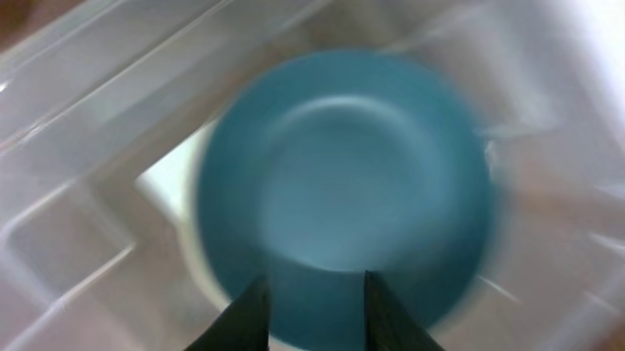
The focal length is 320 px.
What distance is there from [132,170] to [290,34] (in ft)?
0.58

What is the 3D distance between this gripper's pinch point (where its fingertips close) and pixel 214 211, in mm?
154

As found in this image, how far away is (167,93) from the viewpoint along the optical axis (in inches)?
10.23

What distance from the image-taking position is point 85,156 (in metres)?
0.25

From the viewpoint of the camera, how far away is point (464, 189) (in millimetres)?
256

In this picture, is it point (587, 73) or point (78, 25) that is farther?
point (587, 73)

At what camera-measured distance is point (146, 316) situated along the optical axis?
0.860 feet

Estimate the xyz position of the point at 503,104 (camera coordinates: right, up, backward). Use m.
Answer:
(0.196, 0.070, -0.318)

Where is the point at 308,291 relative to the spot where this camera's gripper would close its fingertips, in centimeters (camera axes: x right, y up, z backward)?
(-0.1, -5.9, -15.9)

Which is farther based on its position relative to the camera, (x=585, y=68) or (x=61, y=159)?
(x=585, y=68)

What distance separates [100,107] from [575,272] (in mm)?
491

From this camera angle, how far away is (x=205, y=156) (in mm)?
220

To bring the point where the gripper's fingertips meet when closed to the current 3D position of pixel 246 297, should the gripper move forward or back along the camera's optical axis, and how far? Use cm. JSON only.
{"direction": "back", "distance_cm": 1.8}

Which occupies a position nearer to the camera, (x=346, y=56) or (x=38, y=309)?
(x=346, y=56)

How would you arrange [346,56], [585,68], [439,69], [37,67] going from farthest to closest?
[585,68], [439,69], [37,67], [346,56]

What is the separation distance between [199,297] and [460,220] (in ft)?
0.74

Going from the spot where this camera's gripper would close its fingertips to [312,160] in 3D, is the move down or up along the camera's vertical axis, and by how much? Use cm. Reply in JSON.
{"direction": "up", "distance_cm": 4.7}

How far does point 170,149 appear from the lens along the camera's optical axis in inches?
10.29

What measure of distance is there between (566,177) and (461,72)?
165 millimetres

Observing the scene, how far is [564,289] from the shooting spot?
338 mm

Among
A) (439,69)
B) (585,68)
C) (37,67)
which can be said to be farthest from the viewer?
(585,68)

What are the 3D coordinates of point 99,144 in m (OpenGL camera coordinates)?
(-0.169, 0.024, -0.252)

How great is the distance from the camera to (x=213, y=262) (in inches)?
8.66

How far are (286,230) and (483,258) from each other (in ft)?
0.51

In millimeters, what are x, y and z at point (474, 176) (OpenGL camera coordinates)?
(132, -2, -253)

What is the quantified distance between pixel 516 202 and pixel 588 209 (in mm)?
92

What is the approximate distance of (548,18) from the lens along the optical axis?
12.77 inches
